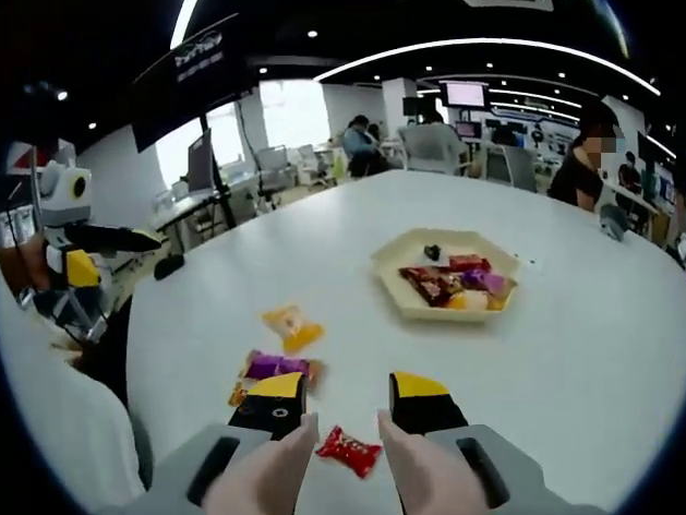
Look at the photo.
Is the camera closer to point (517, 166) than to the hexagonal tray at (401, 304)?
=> No.
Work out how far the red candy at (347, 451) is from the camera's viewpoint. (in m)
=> 0.129 m.
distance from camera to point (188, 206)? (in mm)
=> 671 mm.
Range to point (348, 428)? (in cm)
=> 15.4 cm.
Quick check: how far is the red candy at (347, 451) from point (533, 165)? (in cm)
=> 160.3 cm.
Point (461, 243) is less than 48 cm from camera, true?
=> Yes.
